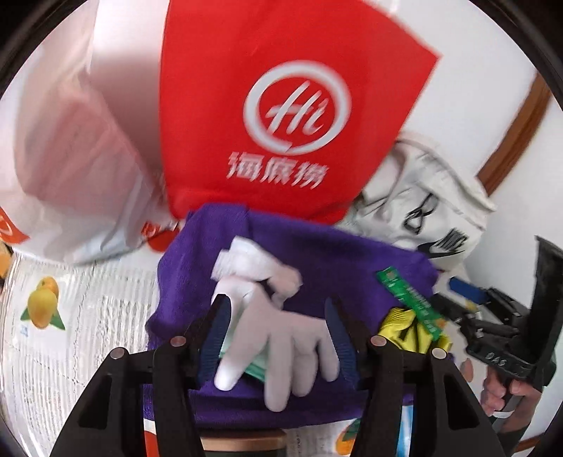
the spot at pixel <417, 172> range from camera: 8.9 inches.
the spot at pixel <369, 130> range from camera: 6.7 inches.
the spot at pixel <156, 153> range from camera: 9.9 inches.
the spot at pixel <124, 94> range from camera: 6.7 inches.
